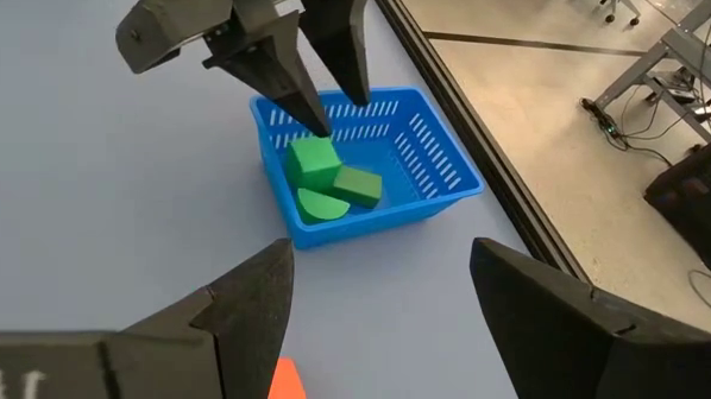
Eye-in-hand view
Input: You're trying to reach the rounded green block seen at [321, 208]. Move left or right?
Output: Left
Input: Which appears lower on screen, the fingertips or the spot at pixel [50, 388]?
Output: The spot at pixel [50, 388]
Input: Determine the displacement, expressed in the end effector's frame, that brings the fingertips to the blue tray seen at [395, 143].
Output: 3.4 cm right, 3.1 cm down, 24.9 cm forward
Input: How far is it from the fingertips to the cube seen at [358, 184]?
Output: 19.8 cm
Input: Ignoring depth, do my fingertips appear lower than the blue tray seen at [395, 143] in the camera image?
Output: Yes
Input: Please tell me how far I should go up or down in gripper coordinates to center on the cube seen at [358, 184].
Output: 5.0 cm down
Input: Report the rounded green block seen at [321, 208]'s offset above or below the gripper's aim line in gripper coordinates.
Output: 5.0 cm down
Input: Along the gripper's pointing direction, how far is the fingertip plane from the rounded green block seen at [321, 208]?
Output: 14.4 cm
